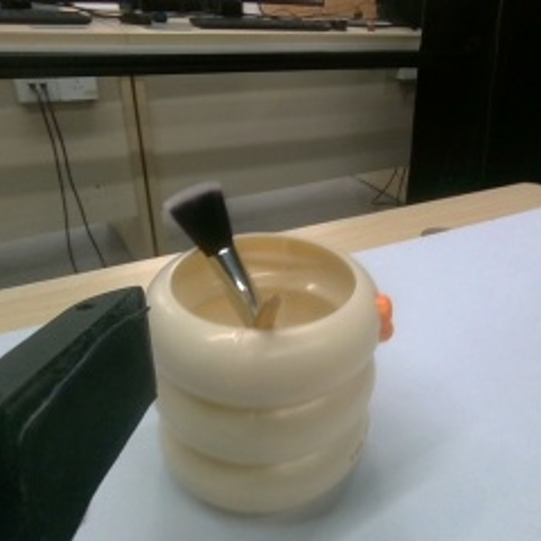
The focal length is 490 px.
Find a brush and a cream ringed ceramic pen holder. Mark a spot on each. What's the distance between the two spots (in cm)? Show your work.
Brush: at (197, 206), depth ≈ 21.0 cm
Cream ringed ceramic pen holder: at (262, 388), depth ≈ 17.8 cm
Difference in the image plane ≈ 7.8 cm
Depth difference = 21.0 − 17.8 = 3.2 cm
Total distance = √(difference in the image plane² + depth difference²) = √(7.8² + 3.2²) = 8.4 cm
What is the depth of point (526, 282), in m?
0.416
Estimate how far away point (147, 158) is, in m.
1.405
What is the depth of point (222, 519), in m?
0.218
